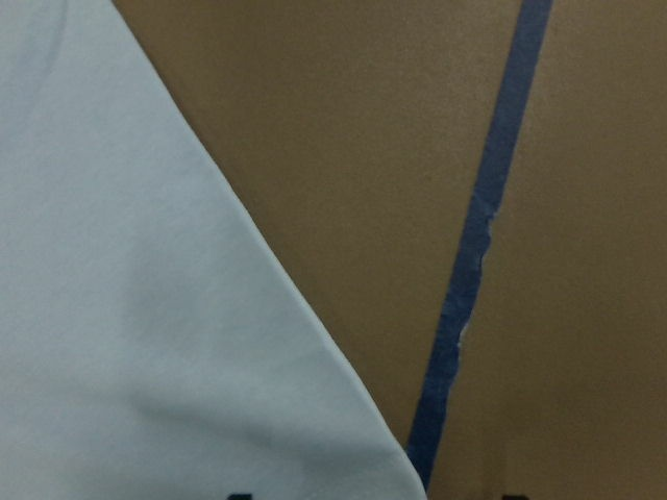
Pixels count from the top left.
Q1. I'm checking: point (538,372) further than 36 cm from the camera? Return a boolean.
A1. False

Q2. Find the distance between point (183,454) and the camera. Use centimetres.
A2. About 15.9 cm.

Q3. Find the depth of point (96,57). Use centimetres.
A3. About 16.6 cm.

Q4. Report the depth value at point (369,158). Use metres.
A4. About 0.163 m.

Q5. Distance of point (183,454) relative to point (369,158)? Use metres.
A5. About 0.116 m.

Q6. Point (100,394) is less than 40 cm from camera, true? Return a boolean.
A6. True

